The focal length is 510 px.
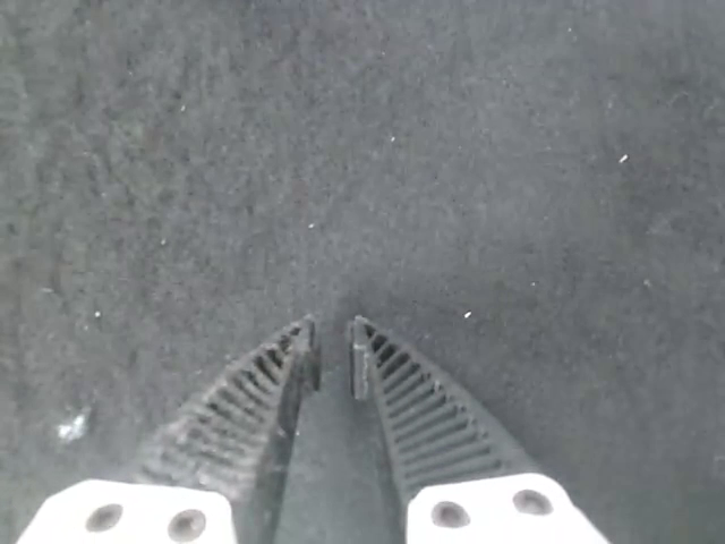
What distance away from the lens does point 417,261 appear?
13.0 centimetres

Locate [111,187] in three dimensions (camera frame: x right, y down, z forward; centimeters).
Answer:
(-6.3, -2.0, 13.4)

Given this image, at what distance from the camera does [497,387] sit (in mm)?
129

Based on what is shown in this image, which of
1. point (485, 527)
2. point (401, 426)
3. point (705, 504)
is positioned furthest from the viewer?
point (705, 504)

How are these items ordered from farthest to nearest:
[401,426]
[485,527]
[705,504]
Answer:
[705,504]
[401,426]
[485,527]

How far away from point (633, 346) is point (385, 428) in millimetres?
72

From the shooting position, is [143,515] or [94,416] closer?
[143,515]

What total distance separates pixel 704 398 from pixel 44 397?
6.56 inches

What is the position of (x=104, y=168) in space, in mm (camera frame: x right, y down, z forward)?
(-65, -25, 134)

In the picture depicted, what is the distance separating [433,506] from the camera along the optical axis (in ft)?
0.244

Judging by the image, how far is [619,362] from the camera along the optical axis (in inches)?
5.02

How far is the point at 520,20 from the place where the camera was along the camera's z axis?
135 mm

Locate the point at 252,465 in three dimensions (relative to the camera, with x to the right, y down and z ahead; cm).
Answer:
(-1.7, 3.3, 8.5)

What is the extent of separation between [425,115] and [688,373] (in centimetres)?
9.2

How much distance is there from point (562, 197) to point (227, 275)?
8.9 cm

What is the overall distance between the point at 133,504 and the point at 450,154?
0.104 metres

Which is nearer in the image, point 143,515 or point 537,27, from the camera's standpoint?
point 143,515

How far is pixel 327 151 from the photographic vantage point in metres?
0.132

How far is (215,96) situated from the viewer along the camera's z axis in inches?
5.30

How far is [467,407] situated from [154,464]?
55 mm

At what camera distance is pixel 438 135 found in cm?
13.4

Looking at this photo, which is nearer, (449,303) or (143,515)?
(143,515)

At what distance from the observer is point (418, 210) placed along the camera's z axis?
5.15 inches
